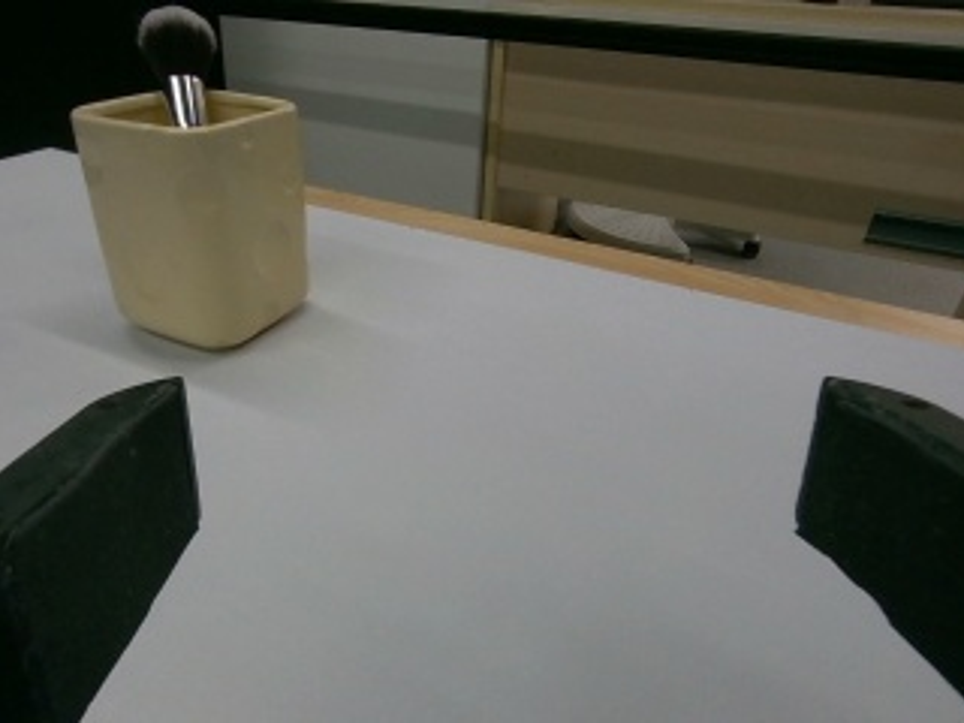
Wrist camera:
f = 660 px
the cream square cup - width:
97 millimetres.
